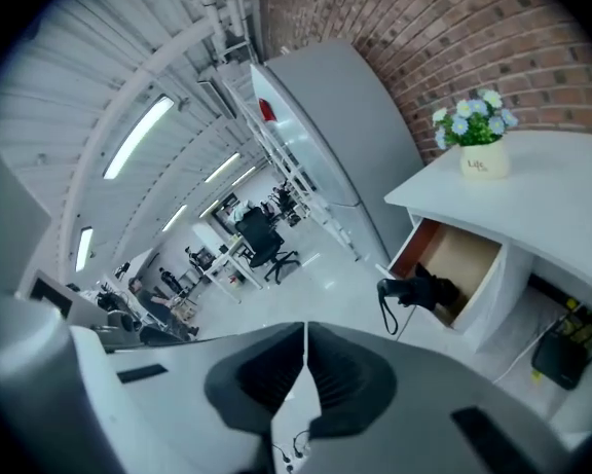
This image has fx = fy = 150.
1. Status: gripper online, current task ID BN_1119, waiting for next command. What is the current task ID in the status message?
The current task ID is BN_1119.
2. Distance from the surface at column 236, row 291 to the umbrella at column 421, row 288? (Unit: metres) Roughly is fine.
3.1 m
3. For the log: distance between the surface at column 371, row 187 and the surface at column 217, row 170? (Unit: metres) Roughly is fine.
4.1 m
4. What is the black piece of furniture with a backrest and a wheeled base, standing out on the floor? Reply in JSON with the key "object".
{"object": "office chair"}
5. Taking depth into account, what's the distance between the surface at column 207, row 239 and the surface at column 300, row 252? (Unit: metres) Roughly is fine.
2.9 m
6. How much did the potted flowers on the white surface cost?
The photo can't show what the potted flowers cost.
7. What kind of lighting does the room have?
The room is lit by long, bright white tube-style lights on the ceiling.
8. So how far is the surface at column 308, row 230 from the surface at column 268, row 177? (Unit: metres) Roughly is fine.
2.1 m
